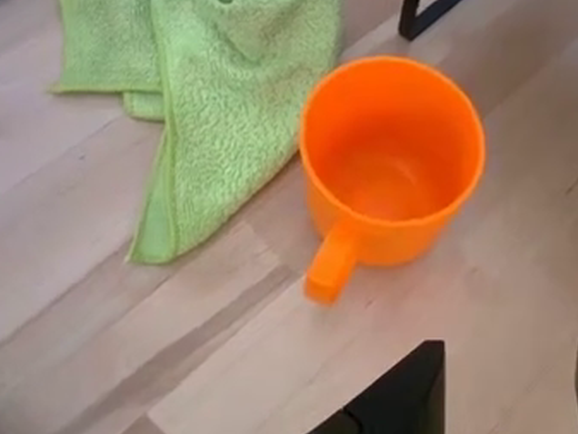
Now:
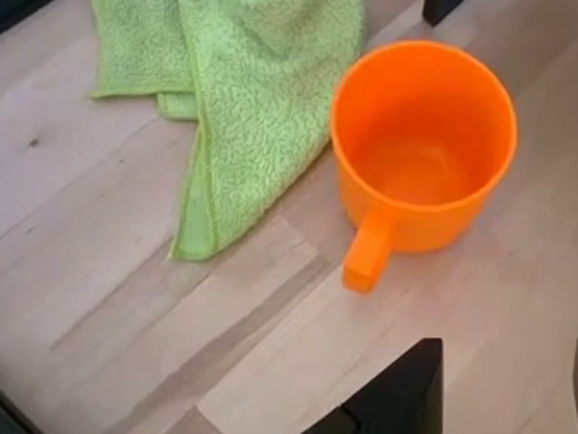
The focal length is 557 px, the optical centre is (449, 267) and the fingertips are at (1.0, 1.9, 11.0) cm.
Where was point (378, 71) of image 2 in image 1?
[349, 84]
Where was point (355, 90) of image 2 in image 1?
[326, 102]
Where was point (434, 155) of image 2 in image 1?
[403, 170]
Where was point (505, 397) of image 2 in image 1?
[466, 411]
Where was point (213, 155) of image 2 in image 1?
[179, 157]
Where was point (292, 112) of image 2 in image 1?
[262, 118]
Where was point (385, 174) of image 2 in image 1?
[352, 187]
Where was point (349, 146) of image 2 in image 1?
[317, 158]
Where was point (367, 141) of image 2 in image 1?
[336, 154]
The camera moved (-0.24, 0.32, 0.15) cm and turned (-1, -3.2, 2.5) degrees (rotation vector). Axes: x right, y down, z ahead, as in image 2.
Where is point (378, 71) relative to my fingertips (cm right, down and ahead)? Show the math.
Match in image 1: (349, 84)
Lens distortion: small
Without the rotation = (349, 84) rotated by (1, 3.2, -2.5) degrees = (372, 79)
Parallax in y = 79 - 71 = 8 px, too small to triangulate
Depth ≈ 26.6 cm
Right of the camera = (x - centre x) * depth / focal length = (378 - 449) * 26.6 / 557 = -3.4 cm
Down from the camera = (y - centre y) * depth / focal length = (71 - 267) * 26.6 / 557 = -9.4 cm
From the fingertips = (right, down, depth) - fingertips = (-3.4, -9.4, 26.6) - (1.0, 1.9, 11.0) = (-4.4, -11.3, 15.6) cm
Would closing now pinch that exact spot? no
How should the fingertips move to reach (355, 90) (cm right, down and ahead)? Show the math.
Match in image 1: (326, 102)
Lens distortion: small
Without the rotation = (326, 102) rotated by (1, 3.2, -2.5) degrees = (350, 98)
Parallax in y = 98 - 90 = 8 px, too small to triangulate
Depth ≈ 26.4 cm
Right of the camera = (x - centre x) * depth / focal length = (355 - 449) * 26.4 / 557 = -4.5 cm
Down from the camera = (y - centre y) * depth / focal length = (90 - 267) * 26.4 / 557 = -8.4 cm
From the fingertips = (right, down, depth) - fingertips = (-4.5, -8.4, 26.4) - (1.0, 1.9, 11.0) = (-5.5, -10.3, 15.4) cm
Would closing now pinch that exact spot? no
